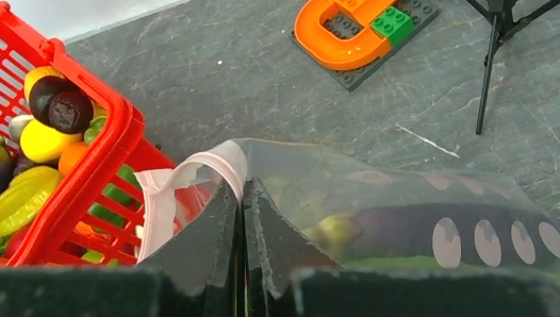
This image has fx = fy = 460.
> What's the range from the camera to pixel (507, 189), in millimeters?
Around 381 millimeters.
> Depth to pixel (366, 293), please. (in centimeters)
I'd say 3.4 centimeters.
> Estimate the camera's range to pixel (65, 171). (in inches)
Its depth is about 21.2 inches.
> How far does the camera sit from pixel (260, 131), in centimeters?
Close to 54.3 centimeters.
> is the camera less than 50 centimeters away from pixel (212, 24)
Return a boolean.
False
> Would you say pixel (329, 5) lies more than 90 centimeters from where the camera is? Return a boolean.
False
